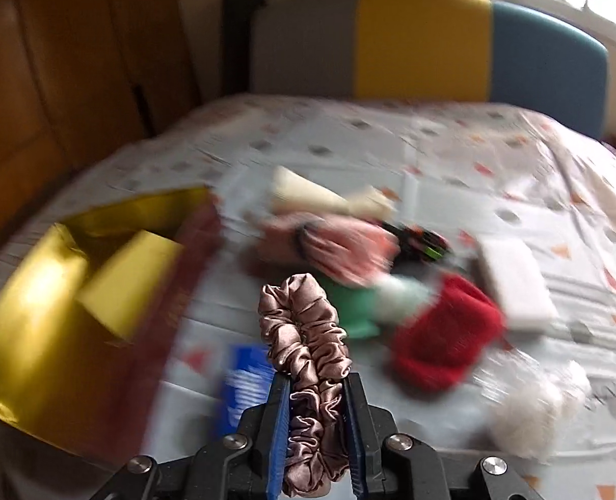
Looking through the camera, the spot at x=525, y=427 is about 0.13 meters away.
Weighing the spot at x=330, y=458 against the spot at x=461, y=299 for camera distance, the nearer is the spot at x=330, y=458.
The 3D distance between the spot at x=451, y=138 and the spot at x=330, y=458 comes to 0.57 meters.
